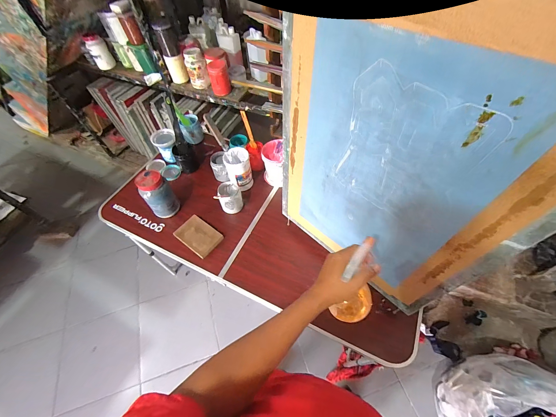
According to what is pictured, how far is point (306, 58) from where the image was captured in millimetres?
413

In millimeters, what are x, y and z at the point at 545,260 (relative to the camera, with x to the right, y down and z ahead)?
(1371, 267, 1249)

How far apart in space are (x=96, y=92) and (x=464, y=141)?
1.91 metres

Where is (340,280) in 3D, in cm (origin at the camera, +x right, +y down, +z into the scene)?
(10.6, 12.3, 41.6)

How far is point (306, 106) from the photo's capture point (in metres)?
0.48

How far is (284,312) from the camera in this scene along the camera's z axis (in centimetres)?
40.7

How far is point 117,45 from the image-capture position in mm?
1279

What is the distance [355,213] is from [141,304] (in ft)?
4.58

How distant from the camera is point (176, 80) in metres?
1.29

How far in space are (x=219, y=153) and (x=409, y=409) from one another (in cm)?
142.5

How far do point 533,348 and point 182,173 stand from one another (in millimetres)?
1906

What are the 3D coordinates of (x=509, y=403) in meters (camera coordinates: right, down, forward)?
(0.805, 0.676, 0.848)

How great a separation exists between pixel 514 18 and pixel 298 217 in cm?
60.3

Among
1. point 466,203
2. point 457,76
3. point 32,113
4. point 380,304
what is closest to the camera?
point 457,76

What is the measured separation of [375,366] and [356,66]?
4.378ft

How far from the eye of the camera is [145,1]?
1225mm

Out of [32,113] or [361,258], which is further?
[32,113]

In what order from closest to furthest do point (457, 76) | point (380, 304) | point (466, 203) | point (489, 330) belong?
1. point (457, 76)
2. point (466, 203)
3. point (380, 304)
4. point (489, 330)

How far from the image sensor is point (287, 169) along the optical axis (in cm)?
66.6

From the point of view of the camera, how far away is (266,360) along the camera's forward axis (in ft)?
1.17

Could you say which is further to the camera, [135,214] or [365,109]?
[135,214]

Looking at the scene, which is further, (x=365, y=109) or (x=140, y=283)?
(x=140, y=283)

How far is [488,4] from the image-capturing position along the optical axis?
233 millimetres
